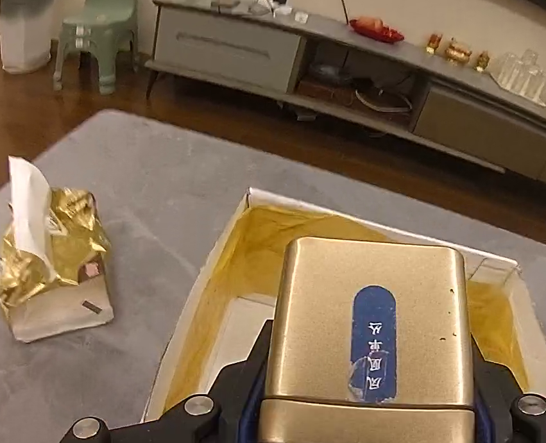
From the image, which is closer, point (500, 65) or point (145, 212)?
point (145, 212)

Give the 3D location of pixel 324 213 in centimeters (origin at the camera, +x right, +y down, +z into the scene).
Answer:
(3.6, -0.6, 28.0)

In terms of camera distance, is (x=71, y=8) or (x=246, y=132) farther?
(x=71, y=8)

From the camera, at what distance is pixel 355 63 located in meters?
1.631

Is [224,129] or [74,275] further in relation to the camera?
[224,129]

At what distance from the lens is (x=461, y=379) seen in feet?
0.254

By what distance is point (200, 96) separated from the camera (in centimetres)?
173.3

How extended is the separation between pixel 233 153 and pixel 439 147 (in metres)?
1.127

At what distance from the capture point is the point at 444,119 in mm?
1339

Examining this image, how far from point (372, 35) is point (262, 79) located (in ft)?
1.545

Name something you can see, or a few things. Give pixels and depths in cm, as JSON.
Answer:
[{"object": "white box", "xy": [212, 281], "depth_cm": 24.5}, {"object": "gold tin", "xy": [369, 345], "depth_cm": 8.7}, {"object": "gold tissue pack", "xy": [51, 261], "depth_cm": 27.3}]

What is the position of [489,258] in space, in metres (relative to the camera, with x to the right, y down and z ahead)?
(0.164, 0.028, 0.269)

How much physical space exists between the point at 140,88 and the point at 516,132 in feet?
5.405

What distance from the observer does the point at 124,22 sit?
154.5 centimetres

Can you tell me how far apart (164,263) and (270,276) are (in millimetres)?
117

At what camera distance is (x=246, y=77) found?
1478mm

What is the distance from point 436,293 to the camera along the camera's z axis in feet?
0.301

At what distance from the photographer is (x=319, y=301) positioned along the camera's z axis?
97 millimetres
